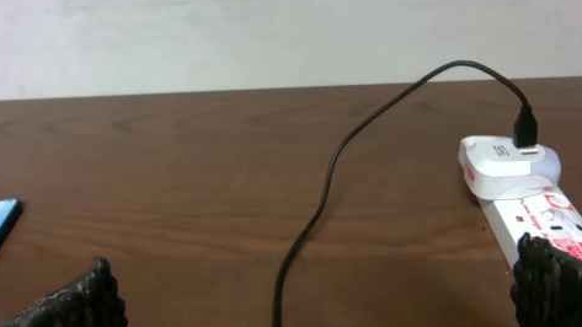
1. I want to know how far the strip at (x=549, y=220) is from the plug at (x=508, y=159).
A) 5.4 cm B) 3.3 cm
A
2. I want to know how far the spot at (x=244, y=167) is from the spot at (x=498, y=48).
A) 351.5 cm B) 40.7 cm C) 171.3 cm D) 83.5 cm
B
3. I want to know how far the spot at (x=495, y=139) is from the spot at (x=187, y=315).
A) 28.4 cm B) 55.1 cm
A
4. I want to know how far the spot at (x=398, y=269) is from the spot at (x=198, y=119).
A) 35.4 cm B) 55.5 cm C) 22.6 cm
A
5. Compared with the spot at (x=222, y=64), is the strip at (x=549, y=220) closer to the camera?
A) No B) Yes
B
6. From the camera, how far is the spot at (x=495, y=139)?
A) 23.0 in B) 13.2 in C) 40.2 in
B
